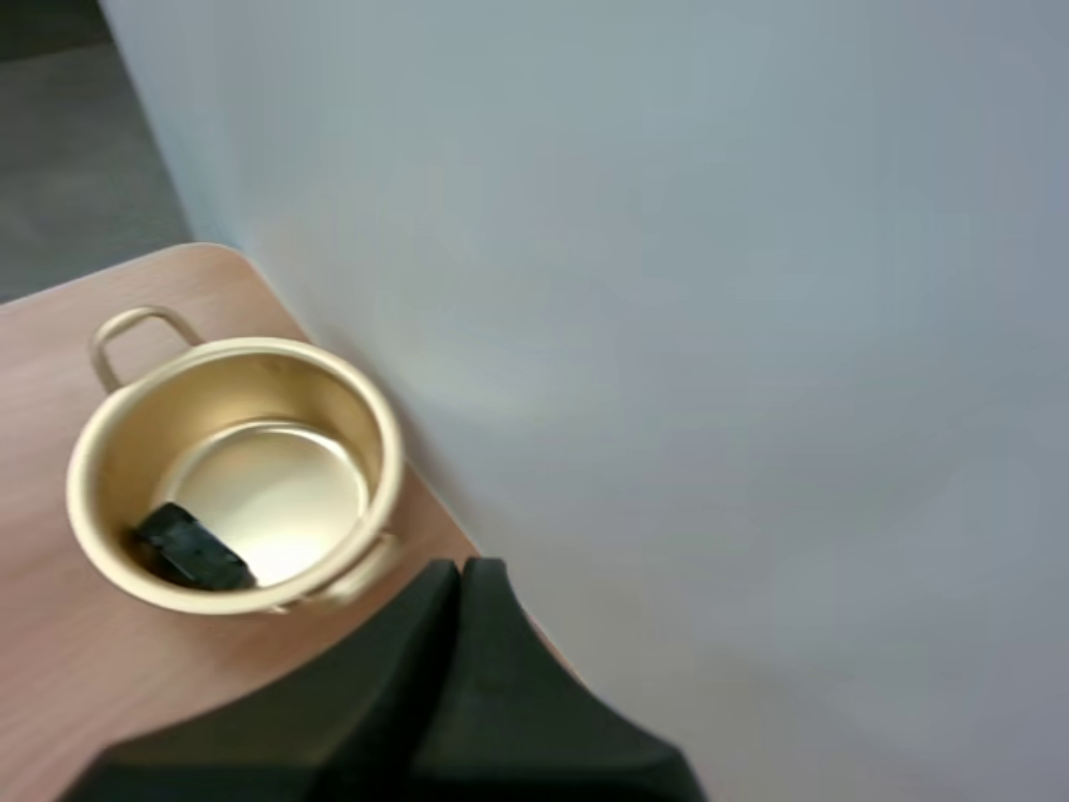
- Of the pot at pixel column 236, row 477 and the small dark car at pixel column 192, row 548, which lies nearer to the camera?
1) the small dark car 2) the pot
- 1) the small dark car
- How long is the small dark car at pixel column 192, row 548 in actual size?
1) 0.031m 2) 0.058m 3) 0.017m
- 2) 0.058m
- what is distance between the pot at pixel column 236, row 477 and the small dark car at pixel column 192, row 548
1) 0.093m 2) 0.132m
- 1) 0.093m
